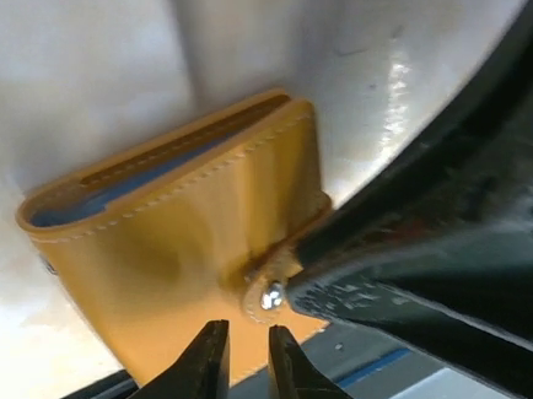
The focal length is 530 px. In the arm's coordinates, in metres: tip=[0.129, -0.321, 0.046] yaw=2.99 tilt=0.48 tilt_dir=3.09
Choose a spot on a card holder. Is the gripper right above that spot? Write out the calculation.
Card holder: at (161, 230)
Spot straight below the gripper: (220, 301)
Offset right in the image ≈ -0.014 m
Offset up in the image ≈ 0.034 m
Image right, in the arm's axes = (cos(yaw), sin(yaw)) = (cos(2.99), sin(2.99)) = (-0.989, 0.151)
Image up, in the arm's axes = (-sin(yaw), cos(yaw)) = (-0.151, -0.989)
Move = offset right × image right + offset up × image up = -0.014 × (-0.989, 0.151) + 0.034 × (-0.151, -0.989) = (0.009, -0.036) m
Target = tip + move = (0.129, -0.321) + (0.009, -0.036) = (0.138, -0.357) m
Length of the move = √(0.009² + (-0.036)²) = 0.037 m
Lined up (within 0.02 m)? 0.037 ≥ 0.02, so no
